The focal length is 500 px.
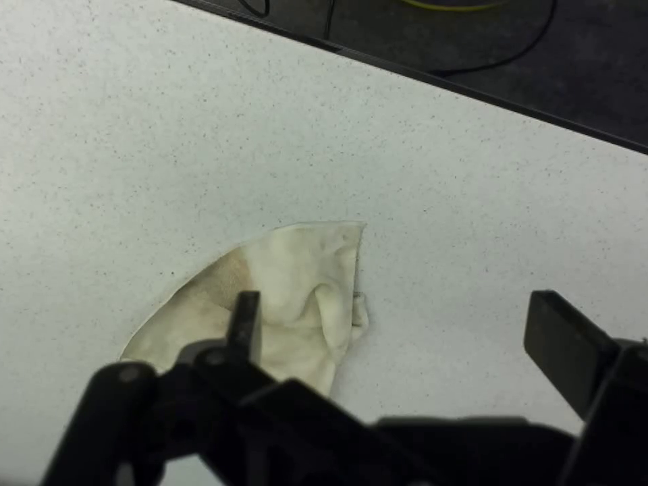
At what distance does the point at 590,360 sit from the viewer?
0.130 metres

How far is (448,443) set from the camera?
3.60 inches

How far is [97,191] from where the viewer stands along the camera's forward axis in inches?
18.08

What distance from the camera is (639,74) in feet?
4.175

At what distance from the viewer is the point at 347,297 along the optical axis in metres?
0.498

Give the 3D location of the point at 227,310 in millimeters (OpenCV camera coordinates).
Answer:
(-104, 72, 526)

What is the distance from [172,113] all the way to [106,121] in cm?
6.0

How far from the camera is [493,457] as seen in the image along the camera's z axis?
3.50 inches

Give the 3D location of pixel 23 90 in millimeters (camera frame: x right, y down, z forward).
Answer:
(-260, -132, 416)

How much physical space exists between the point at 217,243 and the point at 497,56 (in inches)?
39.61

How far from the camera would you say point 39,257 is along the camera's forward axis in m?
0.484

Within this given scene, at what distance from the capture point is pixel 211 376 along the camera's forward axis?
10.8cm

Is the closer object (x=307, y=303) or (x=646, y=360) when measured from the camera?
(x=646, y=360)

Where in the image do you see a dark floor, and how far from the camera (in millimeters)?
(605, 88), 1278 millimeters

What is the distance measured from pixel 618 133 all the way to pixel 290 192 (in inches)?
46.76

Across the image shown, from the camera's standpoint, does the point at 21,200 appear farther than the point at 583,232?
No

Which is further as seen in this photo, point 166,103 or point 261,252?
point 261,252

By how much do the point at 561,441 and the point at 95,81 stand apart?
17.33 inches
